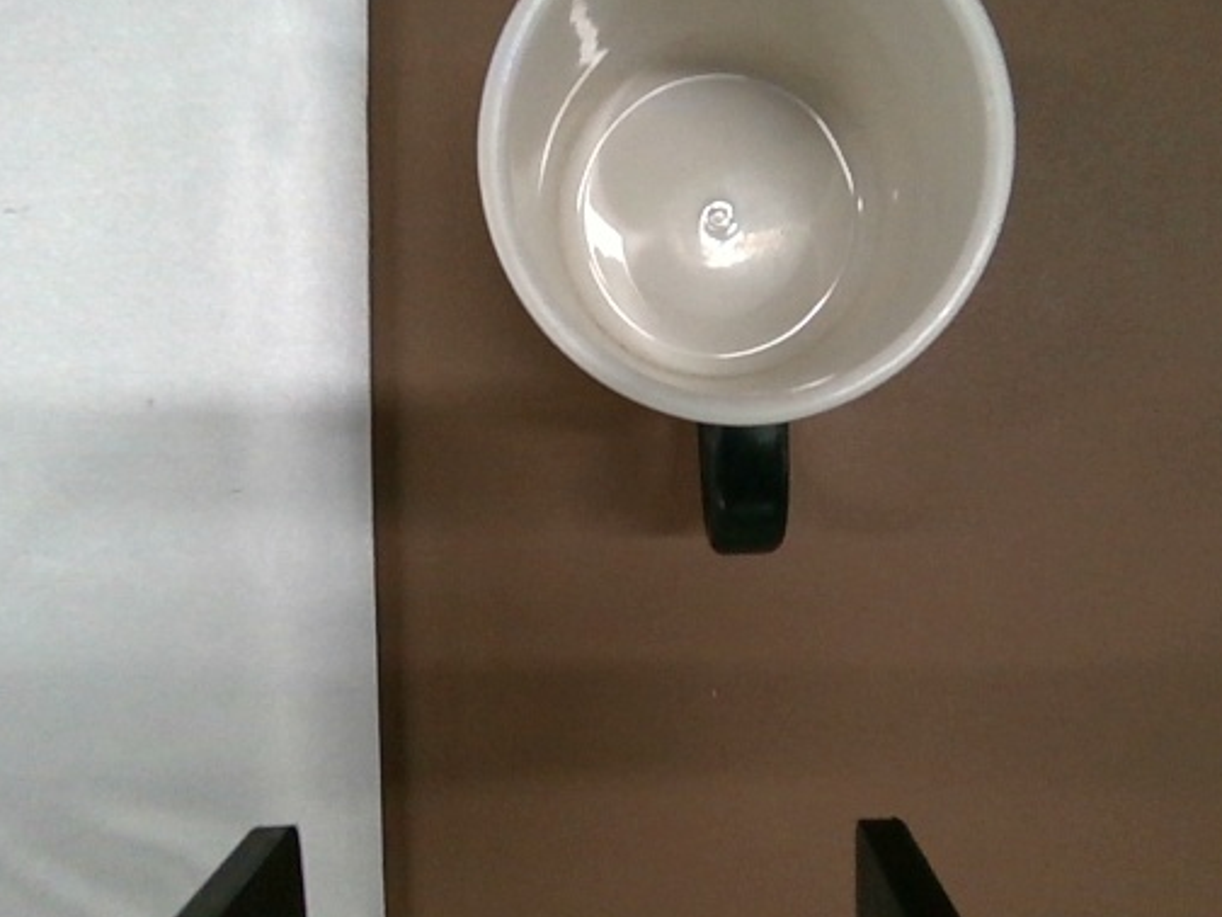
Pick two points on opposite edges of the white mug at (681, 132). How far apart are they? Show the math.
Real size: about 9.6 cm
Endpoints: (516, 4), (938, 331)
Apparent size = sqrt((938 - 516)^2 + (331 - 4)^2) = 534 px
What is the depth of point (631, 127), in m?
0.247
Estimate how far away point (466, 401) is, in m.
0.262
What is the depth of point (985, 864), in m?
0.279
